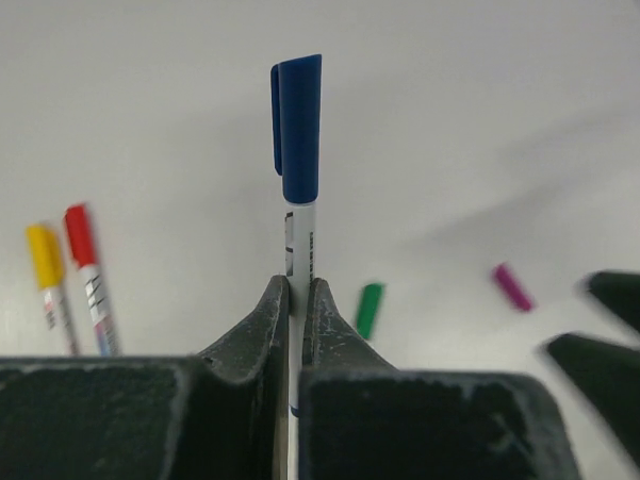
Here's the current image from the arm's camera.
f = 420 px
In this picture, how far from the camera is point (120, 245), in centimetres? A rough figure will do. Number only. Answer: 27
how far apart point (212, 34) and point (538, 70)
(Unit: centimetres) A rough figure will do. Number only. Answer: 33
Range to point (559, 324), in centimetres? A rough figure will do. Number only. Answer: 34
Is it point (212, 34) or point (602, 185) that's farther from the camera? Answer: point (602, 185)
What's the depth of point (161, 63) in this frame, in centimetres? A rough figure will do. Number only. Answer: 32
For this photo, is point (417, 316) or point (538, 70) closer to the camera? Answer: point (417, 316)
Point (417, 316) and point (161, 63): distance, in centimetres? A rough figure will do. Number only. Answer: 28
